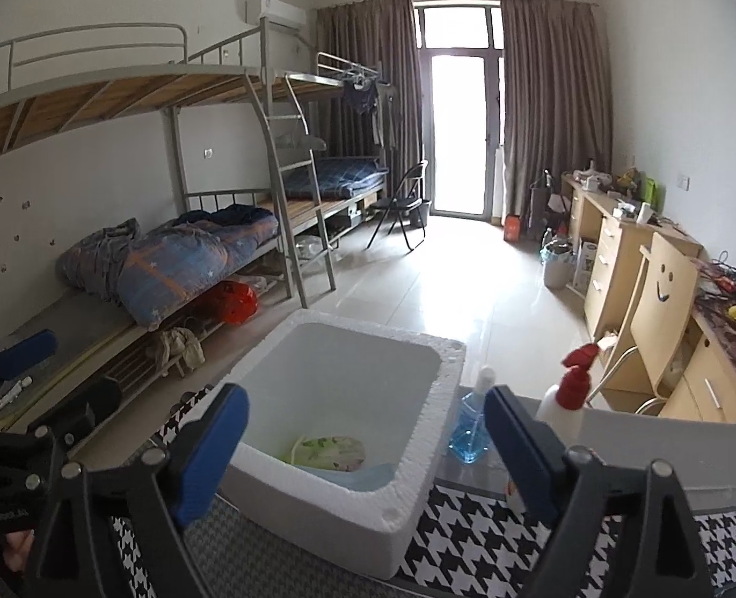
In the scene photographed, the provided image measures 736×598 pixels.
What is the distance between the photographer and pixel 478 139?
3.180 meters

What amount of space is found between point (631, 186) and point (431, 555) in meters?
2.767

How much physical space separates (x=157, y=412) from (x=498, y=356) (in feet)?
5.716

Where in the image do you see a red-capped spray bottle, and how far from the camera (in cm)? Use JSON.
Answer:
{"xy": [569, 394], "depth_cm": 21.4}

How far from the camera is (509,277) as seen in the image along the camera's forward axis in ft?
7.831

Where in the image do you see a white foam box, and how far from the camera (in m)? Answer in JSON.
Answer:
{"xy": [408, 475], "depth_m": 0.169}

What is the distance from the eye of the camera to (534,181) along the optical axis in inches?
115.44

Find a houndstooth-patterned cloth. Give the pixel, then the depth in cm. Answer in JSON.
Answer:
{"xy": [478, 534], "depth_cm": 25.3}

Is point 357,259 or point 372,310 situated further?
point 357,259

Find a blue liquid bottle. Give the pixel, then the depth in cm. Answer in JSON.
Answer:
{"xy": [469, 424], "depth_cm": 31.7}

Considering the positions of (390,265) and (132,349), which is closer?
(132,349)

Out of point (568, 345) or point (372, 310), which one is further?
point (372, 310)

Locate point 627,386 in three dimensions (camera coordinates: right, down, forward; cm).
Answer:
(124.0, 41.9, 116.7)

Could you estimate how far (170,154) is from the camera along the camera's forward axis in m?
2.001

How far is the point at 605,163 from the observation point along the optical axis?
99.46 inches

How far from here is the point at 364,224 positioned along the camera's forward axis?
11.266 feet

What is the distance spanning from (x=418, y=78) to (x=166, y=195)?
2.737 meters

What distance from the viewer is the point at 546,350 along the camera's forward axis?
161.8 cm

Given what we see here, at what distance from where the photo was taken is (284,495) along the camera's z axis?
0.534 feet

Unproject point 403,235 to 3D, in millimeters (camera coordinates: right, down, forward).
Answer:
(348, -624, 3187)

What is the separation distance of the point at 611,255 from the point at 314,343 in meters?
1.715
